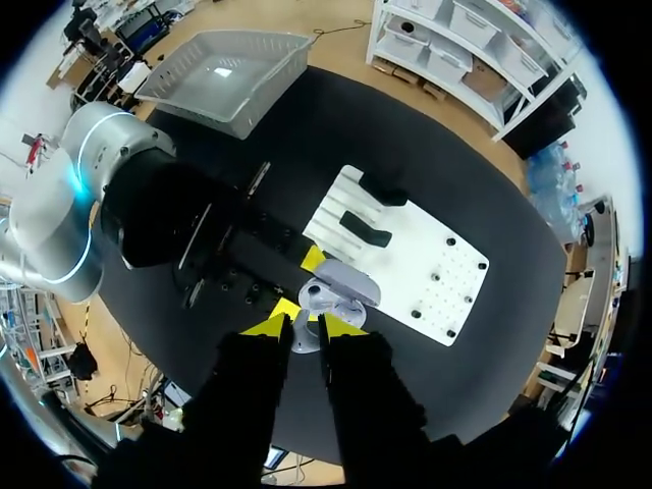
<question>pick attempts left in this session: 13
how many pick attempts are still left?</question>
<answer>13 pick attempts</answer>
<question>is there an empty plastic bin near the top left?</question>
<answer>yes, there's an empty grey plastic bin up there.</answer>
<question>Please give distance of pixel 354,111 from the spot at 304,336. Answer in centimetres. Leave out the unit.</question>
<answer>35.3</answer>
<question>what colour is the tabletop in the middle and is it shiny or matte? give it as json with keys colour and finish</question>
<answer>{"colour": "black", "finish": "matte"}</answer>
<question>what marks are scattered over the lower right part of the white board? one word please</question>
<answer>dots</answer>
